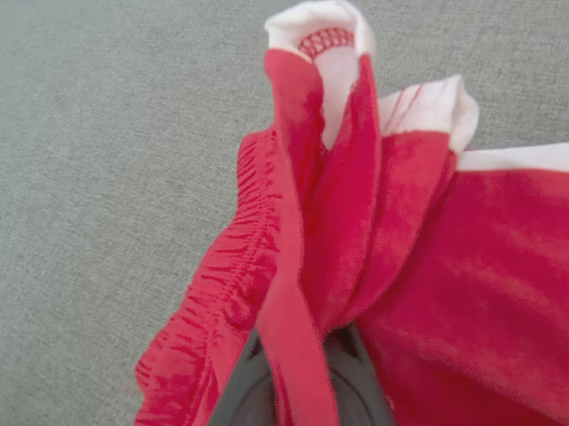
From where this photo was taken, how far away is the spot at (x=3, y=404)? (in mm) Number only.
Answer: 190
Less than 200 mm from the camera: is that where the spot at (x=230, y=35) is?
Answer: nope
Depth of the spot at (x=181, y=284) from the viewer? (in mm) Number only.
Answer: 177
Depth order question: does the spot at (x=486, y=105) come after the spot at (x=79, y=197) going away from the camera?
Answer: nope
